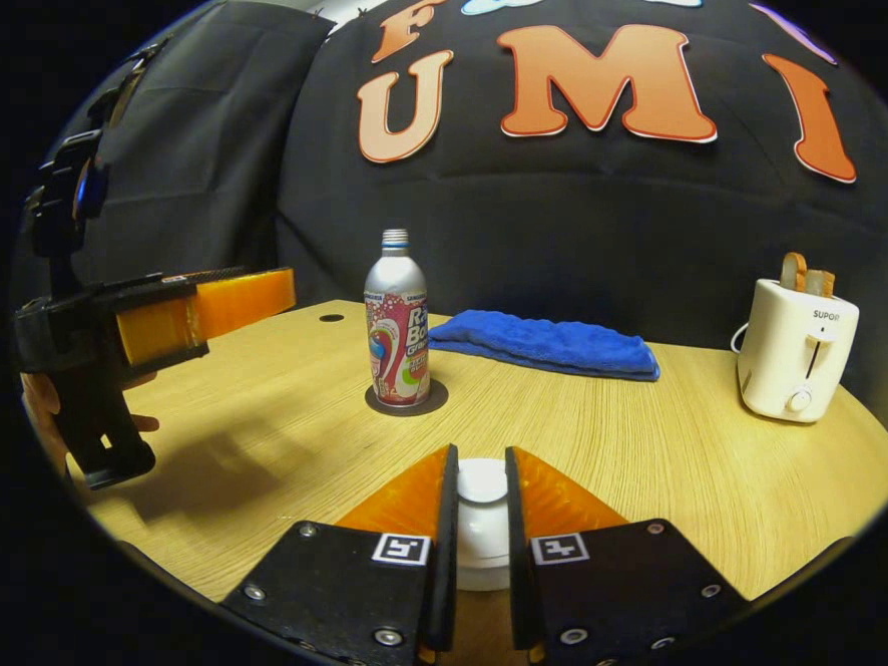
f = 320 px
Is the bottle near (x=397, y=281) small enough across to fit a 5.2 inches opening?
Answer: Yes
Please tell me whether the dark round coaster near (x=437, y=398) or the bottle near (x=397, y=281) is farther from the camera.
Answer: The dark round coaster
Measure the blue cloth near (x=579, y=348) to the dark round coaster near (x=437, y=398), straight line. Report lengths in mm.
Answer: 217 millimeters
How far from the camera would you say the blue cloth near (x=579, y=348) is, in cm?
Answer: 43 centimeters
